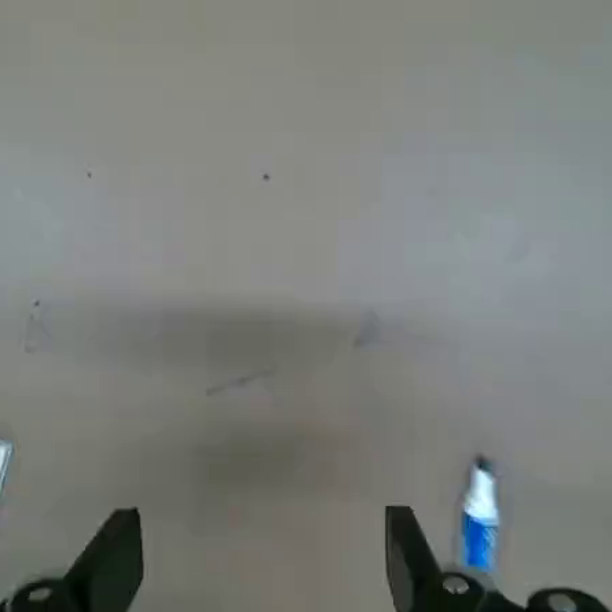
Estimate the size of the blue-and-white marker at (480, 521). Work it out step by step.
Actual span: about 6.5 cm
Edge pixels: (479, 569), (482, 455)
Apparent span = sqrt((482 - 479)^2 + (569 - 455)^2) = 114 px
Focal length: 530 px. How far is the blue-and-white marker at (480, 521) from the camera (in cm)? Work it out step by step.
Depth = focal length * actual span / apparent span = 530 * 6.5 / 114 = 30.2 cm
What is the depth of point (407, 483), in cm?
29.8
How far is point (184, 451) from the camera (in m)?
0.317
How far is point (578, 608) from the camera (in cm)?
9.2
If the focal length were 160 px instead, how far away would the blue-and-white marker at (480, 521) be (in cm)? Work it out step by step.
Depth = focal length * actual span / apparent span = 160 * 6.5 / 114 = 9.1 cm
